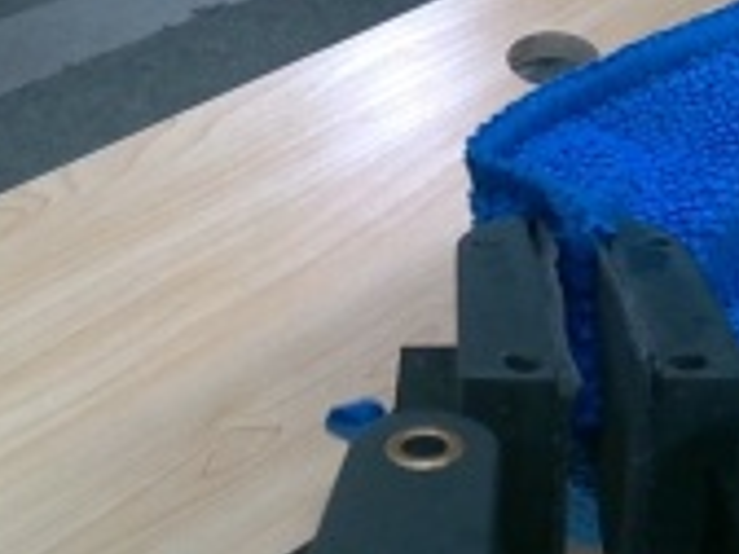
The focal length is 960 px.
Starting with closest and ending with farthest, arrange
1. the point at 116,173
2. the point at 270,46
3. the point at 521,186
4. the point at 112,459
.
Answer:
the point at 521,186
the point at 112,459
the point at 116,173
the point at 270,46

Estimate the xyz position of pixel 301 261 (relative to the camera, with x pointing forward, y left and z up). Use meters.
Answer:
(0.410, 0.028, 0.007)

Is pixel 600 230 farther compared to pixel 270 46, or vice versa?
pixel 270 46

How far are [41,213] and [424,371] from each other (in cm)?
38.0

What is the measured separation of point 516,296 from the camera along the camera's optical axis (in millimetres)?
90

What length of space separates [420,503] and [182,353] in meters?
0.326

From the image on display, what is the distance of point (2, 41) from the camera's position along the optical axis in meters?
1.548

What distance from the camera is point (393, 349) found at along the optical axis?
14.72 inches

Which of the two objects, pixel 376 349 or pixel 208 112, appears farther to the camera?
pixel 208 112

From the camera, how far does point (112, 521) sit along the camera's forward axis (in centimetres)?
33.7

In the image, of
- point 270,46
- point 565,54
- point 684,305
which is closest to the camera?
point 684,305

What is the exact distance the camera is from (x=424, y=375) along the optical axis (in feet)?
0.305

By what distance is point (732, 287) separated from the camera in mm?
124

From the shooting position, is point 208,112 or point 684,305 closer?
point 684,305

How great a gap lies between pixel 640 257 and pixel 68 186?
0.394m

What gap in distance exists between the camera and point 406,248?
41.1 cm

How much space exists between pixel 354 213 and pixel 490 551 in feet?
1.213

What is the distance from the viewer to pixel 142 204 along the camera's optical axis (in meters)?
0.440

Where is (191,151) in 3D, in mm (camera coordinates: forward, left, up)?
(463, 83, 60)

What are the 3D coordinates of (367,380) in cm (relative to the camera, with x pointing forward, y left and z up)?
(36.6, 0.0, -3.9)

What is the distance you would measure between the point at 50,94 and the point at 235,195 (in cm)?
111.5

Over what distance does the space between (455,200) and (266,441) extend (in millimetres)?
142

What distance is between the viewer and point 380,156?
0.451 meters
